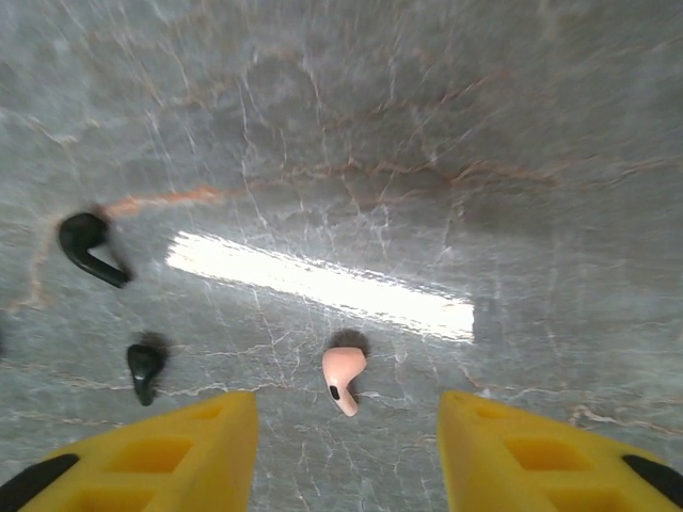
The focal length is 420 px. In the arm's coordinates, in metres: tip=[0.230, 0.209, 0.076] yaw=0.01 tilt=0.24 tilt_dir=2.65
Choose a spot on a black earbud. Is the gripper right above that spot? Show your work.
Black earbud: pixel (83, 232)
Spot straight below the gripper: (382, 294)
Error right in the image ≈ -0.112 m
Error up in the image ≈ 0.020 m
Image right, in the arm's axes = (cos(yaw), sin(yaw)) = (cos(0.01), sin(0.01)) = (1.000, 0.010)
Image up, in the arm's axes = (-sin(yaw), cos(yaw)) = (-0.010, 1.000)
Move = error right × image right + error up × image up = -0.112 × (1.000, 0.010) + 0.020 × (-0.010, 1.000) = (-0.112, 0.019) m
New position = tip + move = (0.230, 0.209) + (-0.112, 0.019) = (0.118, 0.228) m
Length of the move = √((-0.112)² + 0.019²) = 0.114 m
Lined up (within 0.02 m)? 0.114 ≥ 0.02, so no
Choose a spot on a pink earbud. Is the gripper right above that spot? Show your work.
Pink earbud: pixel (345, 363)
Spot straight below the gripper: (382, 294)
Error right in the image ≈ -0.012 m
Error up in the image ≈ -0.025 m
Image right, in the arm's axes = (cos(yaw), sin(yaw)) = (cos(0.01), sin(0.01)) = (1.000, 0.010)
Image up, in the arm's axes = (-sin(yaw), cos(yaw)) = (-0.010, 1.000)
Move = error right × image right + error up × image up = -0.012 × (1.000, 0.010) + (-0.025) × (-0.010, 1.000) = (-0.012, -0.025) m
New position = tip + move = (0.230, 0.209) + (-0.012, -0.025) = (0.218, 0.184) m
Length of the move = √((-0.012)² + (-0.025)²) = 0.028 m
Lined up (within 0.02 m)? 0.028 ≥ 0.02, so no
